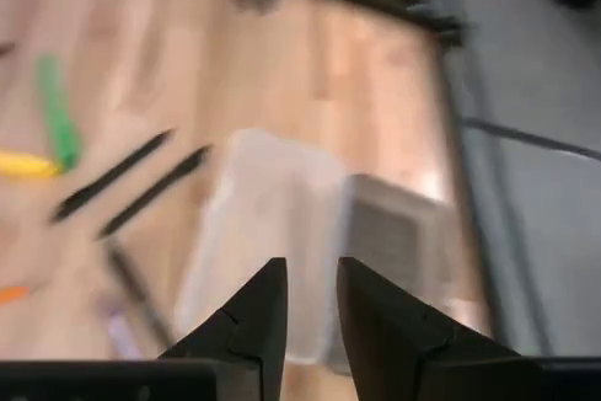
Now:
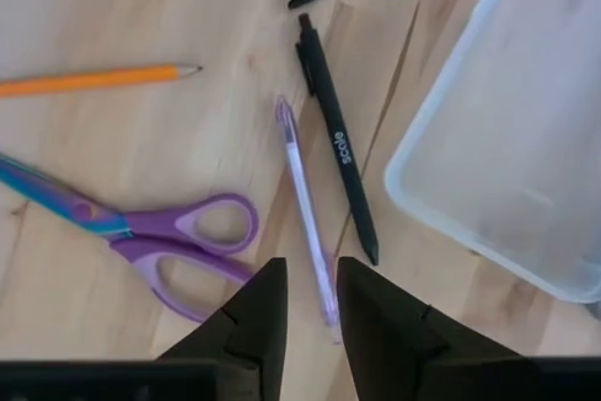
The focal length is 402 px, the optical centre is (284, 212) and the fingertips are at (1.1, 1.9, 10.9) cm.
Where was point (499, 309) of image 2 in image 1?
[287, 391]
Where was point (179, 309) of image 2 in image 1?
out of view
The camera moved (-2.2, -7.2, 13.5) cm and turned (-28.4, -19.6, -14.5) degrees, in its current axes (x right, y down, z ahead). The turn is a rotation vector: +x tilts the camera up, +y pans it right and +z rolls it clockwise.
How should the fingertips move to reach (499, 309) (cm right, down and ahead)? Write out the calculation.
In image 1: (287, 391)
Lens distortion: small
Without the rotation = (287, 391) rotated by (28.4, 19.6, 14.5) degrees = (406, 197)
Disparity in y = 197 - 309 = -112 px
Pixels from centre = 197 - 212 = -15 px
Depth = (focal length * move down - pixels from centre * move ahead) / disparity = (402 * (-7.2) - (-15) * 13.5) / (-112) = (-2894.4 - (-202.5)) / (-112) = -2691.9 / (-112) = 24.0 cm
Right of the camera ≈ 13.0 cm
Down from the camera ≈ 5.8 cm
Offset = (right, down, depth) - fingertips = (13.0, 5.8, 24.0) - (1.1, 1.9, 10.9) = (11.9, 3.9, 13.1) cm
Between the fingers? no
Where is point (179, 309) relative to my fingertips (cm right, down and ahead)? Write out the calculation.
In image 1: out of view, so can't triangulate
Depth ≈ 22.8 cm
Right of the camera = (x - centre x) * depth / focal length = (179 - 284) * 22.8 / 402 = -6.0 cm
Down from the camera = (y - centre y) * depth / focal length = (309 - 212) * 22.8 / 402 = 5.5 cm
Offset = (right, down, depth) - fingertips = (-6.0, 5.5, 22.8) - (1.1, 1.9, 10.9) = (-7.1, 3.6, 11.9) cm
Between the fingers? no
